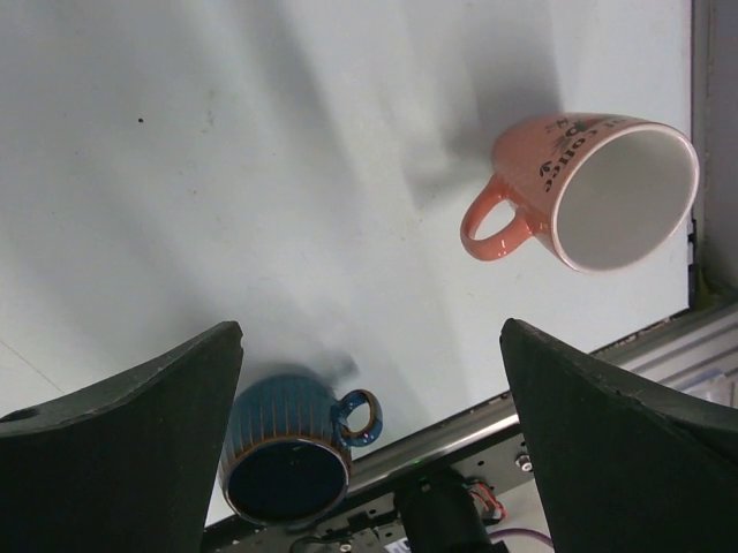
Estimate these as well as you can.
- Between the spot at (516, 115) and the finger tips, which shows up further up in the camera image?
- The spot at (516, 115).
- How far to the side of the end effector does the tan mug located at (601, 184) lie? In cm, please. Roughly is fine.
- 12 cm right.
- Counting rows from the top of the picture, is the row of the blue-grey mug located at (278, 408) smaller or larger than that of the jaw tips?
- Larger.
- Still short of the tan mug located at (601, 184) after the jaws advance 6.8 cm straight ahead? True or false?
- True.
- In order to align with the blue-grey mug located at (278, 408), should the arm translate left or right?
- Left.
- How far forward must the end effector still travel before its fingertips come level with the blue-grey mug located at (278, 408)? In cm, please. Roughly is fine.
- About 3 cm.
